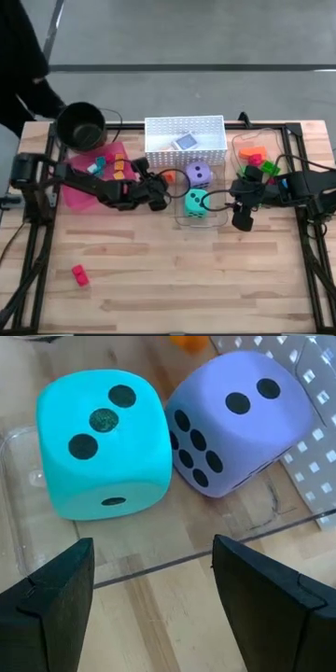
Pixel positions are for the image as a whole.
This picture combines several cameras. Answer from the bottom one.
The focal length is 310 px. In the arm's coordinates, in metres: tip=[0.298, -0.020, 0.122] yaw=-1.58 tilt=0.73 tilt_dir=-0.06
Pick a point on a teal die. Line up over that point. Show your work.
Teal die: at (105, 442)
Going straight down, the gripper lands at: (136, 589)
Offset right in the picture ≈ -0.024 m
Offset up in the picture ≈ 0.077 m
Picture right, in the arm's axes = (cos(yaw), sin(yaw)) = (cos(-1.58), sin(-1.58)) = (-0.009, -1.000)
Picture up, in the arm's axes = (-sin(yaw), cos(yaw)) = (1.000, -0.009)
Move = offset right · picture right + offset up · picture up = -0.024 · (-0.009, -1.000) + 0.077 · (1.000, -0.009) = (0.077, 0.023) m
New position = tip + move = (0.298, -0.020) + (0.077, 0.023) = (0.375, 0.003) m
Length of the move = √(0.077² + 0.023²) = 0.080 m
Already lined up (within 0.02 m)? 0.080 ≥ 0.02, so no
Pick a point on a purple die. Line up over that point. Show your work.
Purple die: at (235, 420)
Going straight down, the gripper lands at: (136, 589)
Offset right in the picture ≈ 0.059 m
Offset up in the picture ≈ 0.099 m
Picture right, in the arm's axes = (cos(yaw), sin(yaw)) = (cos(-1.58), sin(-1.58)) = (-0.009, -1.000)
Picture up, in the arm's axes = (-sin(yaw), cos(yaw)) = (1.000, -0.009)
Move = offset right · picture right + offset up · picture up = 0.059 · (-0.009, -1.000) + 0.099 · (1.000, -0.009) = (0.098, -0.060) m
New position = tip + move = (0.298, -0.020) + (0.098, -0.060) = (0.396, -0.080) m
Length of the move = √(0.098² + (-0.060)²) = 0.115 m
Already lined up (within 0.02 m)? 0.115 ≥ 0.02, so no
